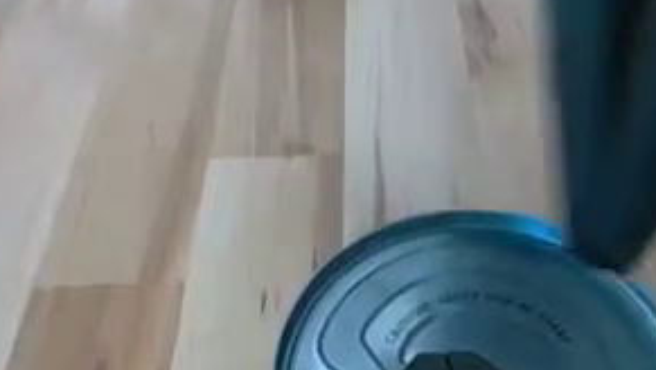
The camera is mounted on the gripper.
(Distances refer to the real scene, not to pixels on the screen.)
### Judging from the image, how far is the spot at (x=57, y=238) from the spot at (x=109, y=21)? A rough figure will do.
11 centimetres

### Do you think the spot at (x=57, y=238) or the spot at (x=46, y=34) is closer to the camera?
the spot at (x=57, y=238)

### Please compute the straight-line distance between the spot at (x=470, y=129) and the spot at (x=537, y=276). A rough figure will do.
11 centimetres

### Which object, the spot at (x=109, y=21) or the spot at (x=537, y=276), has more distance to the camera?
the spot at (x=109, y=21)

